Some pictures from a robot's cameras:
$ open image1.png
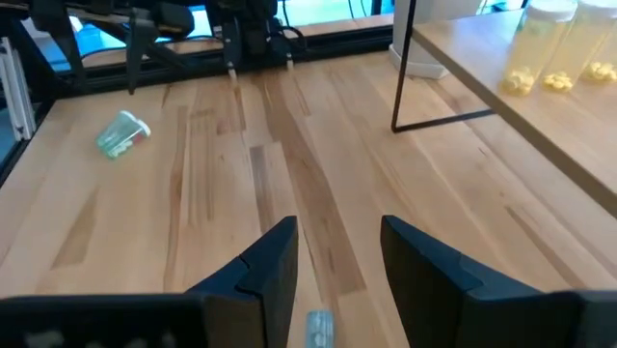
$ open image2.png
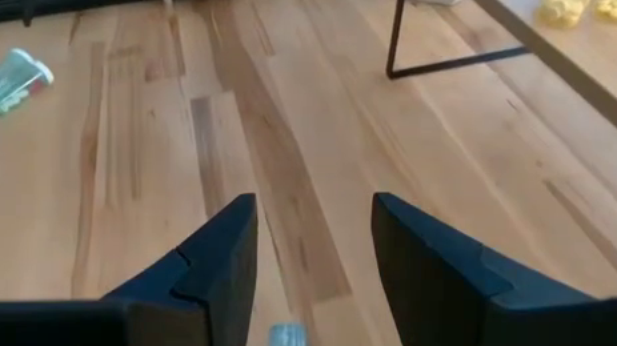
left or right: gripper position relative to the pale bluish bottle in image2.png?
right
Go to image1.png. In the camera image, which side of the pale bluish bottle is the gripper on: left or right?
right
